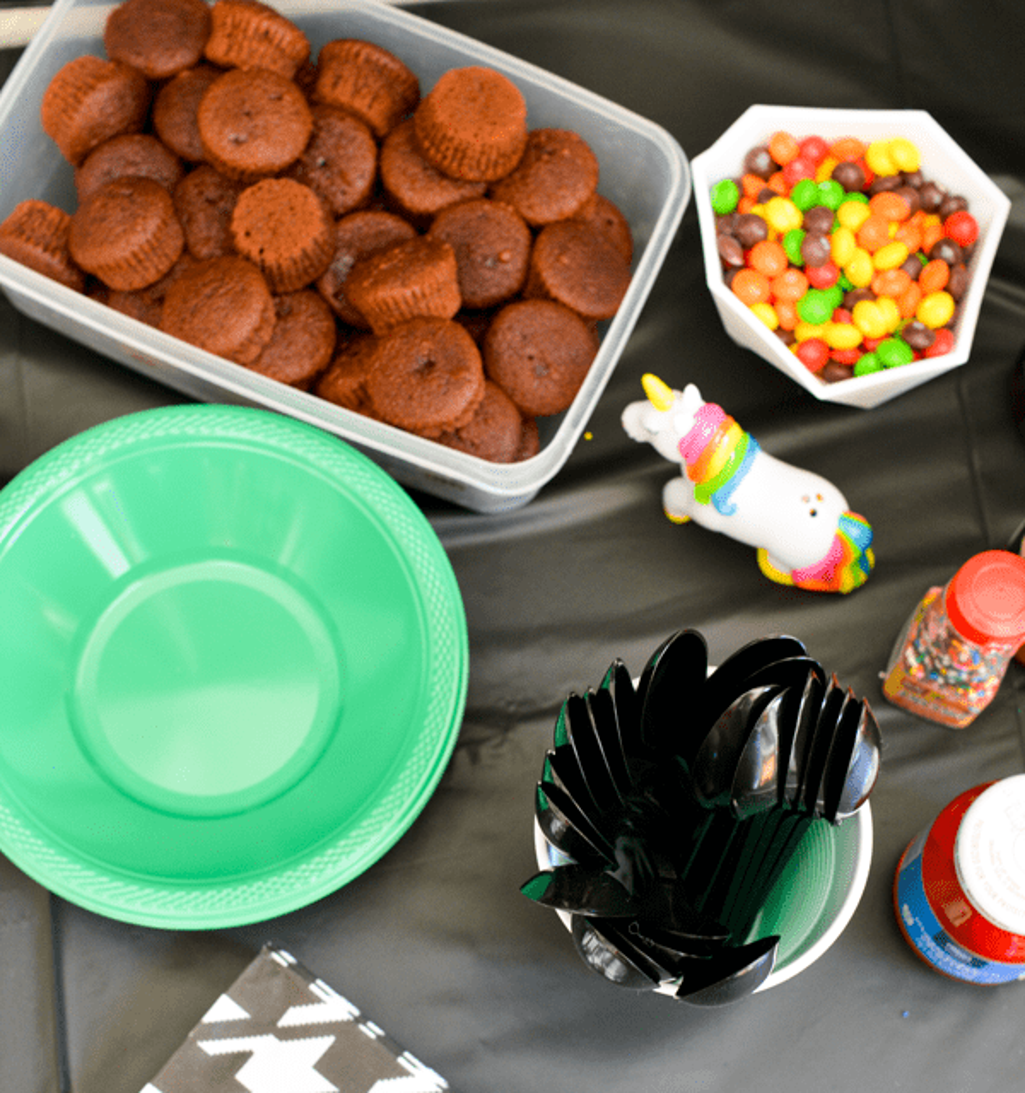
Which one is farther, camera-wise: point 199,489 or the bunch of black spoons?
point 199,489
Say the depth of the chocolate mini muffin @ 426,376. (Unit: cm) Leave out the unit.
57.3
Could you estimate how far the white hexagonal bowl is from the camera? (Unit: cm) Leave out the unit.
62.7
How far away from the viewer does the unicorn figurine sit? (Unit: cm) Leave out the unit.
56.3
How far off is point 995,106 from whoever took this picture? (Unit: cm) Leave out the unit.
65.6
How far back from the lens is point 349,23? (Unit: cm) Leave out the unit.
63.3
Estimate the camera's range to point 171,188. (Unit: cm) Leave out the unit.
61.2
